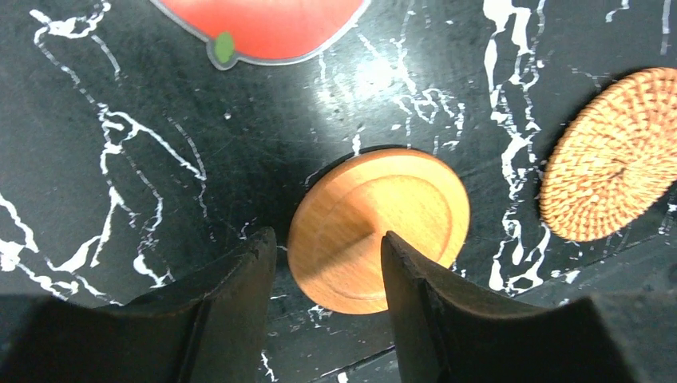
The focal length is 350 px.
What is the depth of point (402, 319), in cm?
10.3
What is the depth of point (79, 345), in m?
0.04
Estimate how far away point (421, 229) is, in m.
0.17
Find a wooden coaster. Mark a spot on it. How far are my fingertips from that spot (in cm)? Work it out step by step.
Where the fingertips would meet: at (326, 236), depth ≈ 14.9 cm
Wooden coaster: at (393, 191), depth ≈ 15.3 cm
Ahead = object depth − fingertip depth = 15.3 − 14.9 = 0.4 cm
Right of the fingertips ≈ 3.0 cm
Down from the fingertips ≈ -1.9 cm
Distance = √(ahead² + right² + down²) = √(0.4² + 3.0² + (-1.9)²) = 3.6 cm
